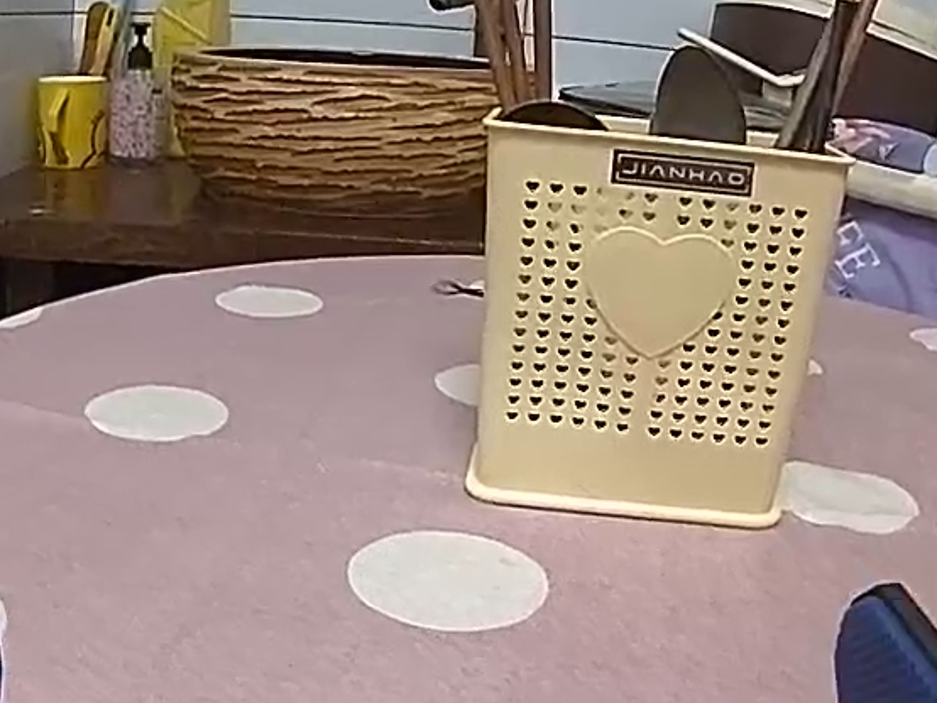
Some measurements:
Q1. Would the woven basket at (308, 127) be on the left or right hand side of a person facing the camera head-on? Answer in JSON.
A1. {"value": "right"}

Q2. The woven basket at (308, 127) would linger in the frame longest under a pan in which direction, left or right? Answer in JSON.
A2. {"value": "left"}

